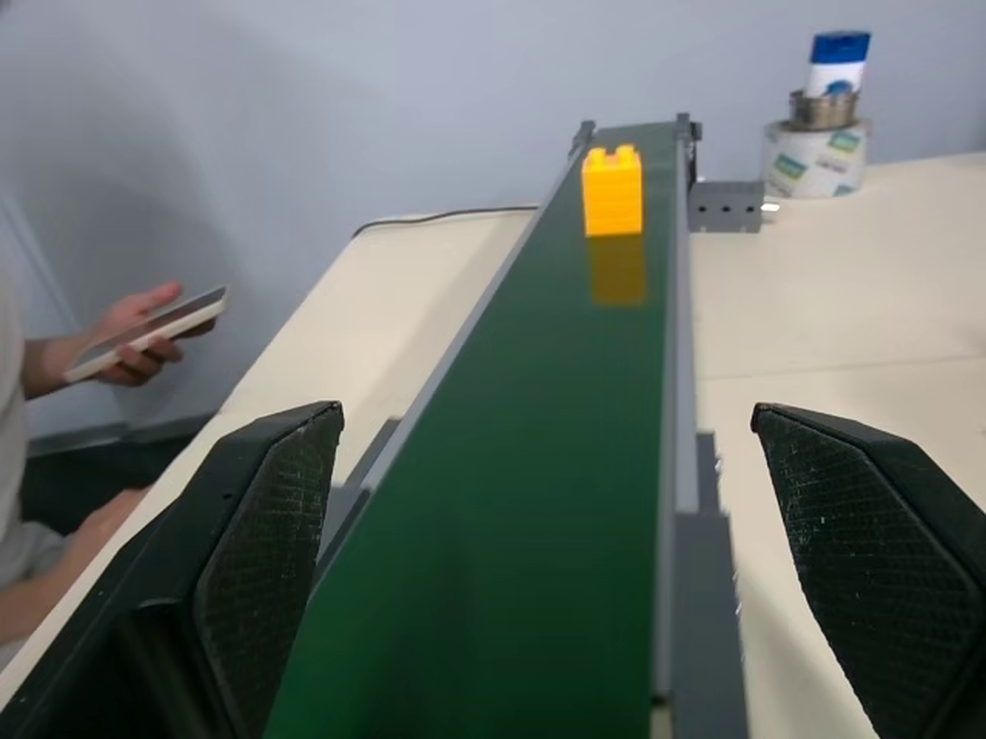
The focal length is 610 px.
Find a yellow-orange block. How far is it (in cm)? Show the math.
Pixel: (610, 176)
Endpoints: (612, 154), (612, 234)
Span in the image = 234 − 154 = 80 px
True span ≈ 4.2 cm
Depth = focal length × true span ÷ span in the image = 610 × 4.2 ÷ 80 = 32.0 cm
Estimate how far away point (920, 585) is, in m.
0.064
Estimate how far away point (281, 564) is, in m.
0.075
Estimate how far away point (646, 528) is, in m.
0.155
